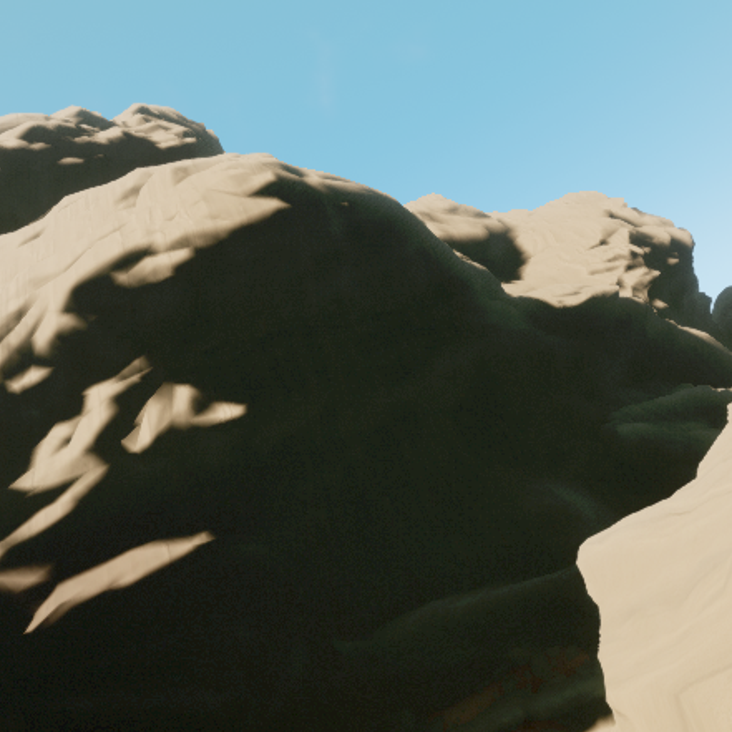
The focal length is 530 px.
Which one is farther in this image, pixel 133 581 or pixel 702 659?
pixel 133 581

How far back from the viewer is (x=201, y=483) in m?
26.4

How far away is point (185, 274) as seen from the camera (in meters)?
28.2

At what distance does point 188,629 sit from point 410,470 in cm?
1409

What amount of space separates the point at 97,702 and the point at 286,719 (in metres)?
7.51

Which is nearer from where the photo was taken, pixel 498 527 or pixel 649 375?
pixel 498 527

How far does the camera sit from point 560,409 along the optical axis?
41.1m

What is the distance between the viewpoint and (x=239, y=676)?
23489mm

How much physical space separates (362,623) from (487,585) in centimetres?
703

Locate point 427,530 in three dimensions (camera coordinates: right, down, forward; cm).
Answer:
(321, 872, 2876)

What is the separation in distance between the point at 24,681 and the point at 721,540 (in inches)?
917

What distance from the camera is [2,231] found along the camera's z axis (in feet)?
138

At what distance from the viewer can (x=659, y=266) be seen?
214ft

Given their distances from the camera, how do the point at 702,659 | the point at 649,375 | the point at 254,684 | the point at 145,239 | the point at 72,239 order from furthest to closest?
1. the point at 649,375
2. the point at 72,239
3. the point at 145,239
4. the point at 254,684
5. the point at 702,659

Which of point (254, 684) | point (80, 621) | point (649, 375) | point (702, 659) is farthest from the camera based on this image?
point (649, 375)

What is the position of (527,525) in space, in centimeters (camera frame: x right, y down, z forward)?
(880, 873, 2991)

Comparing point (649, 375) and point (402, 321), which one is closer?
point (402, 321)

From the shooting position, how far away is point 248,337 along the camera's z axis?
30165 millimetres

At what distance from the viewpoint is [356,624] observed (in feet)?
82.6

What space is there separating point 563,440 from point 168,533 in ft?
87.5

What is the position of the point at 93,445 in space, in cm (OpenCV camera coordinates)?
(-1323, 383, 2538)

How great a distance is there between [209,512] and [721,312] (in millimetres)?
80483

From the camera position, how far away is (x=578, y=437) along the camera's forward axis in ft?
130
